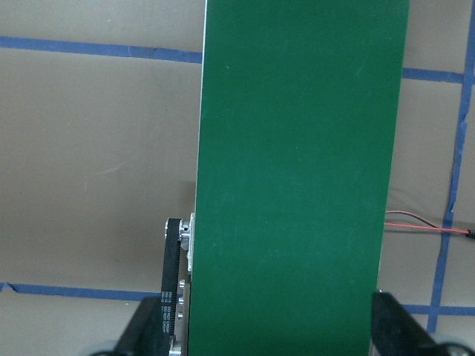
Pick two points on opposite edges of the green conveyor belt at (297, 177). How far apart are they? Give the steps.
Actual span ≈ 14.5 cm
Edge pixels: (198, 172), (387, 182)
Span in pixels = √((387 - 198)² + (182 - 172)²) = 189 px
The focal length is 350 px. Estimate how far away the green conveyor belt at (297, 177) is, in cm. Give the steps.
Depth = focal length × actual span / span in pixels = 350 × 14.5 / 189 = 26.9 cm
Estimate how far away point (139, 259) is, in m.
0.346
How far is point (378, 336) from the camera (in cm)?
13.8
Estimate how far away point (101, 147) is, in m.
0.330
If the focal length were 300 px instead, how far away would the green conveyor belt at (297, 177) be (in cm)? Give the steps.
Depth = focal length × actual span / span in pixels = 300 × 14.5 / 189 = 23.0 cm
